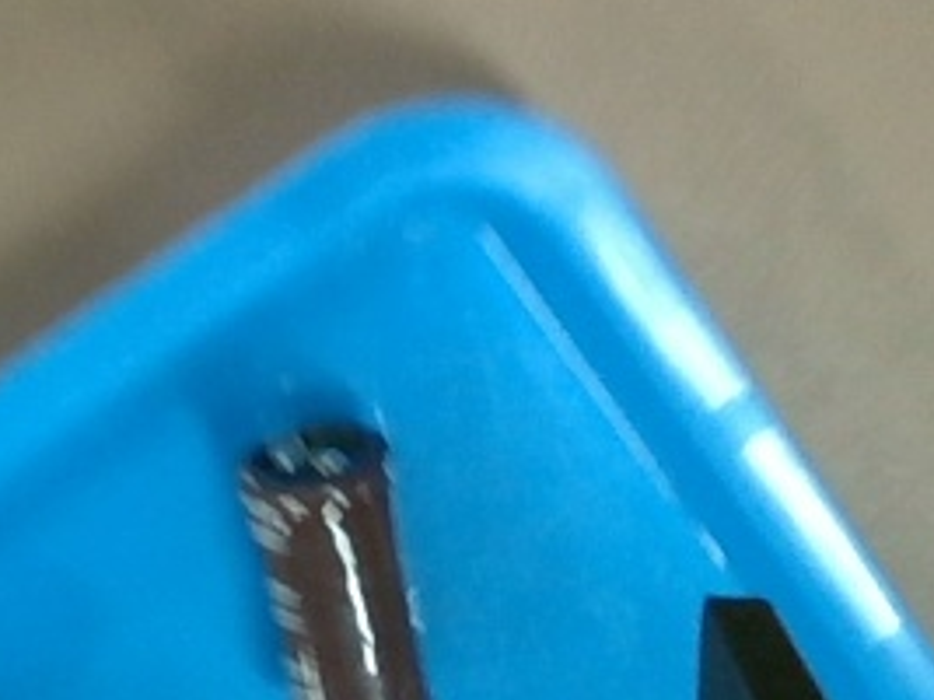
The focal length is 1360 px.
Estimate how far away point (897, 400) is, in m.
0.280
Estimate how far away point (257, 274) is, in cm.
23.2
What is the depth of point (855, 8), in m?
0.263
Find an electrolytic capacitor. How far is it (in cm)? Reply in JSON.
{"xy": [316, 484], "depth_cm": 24.5}
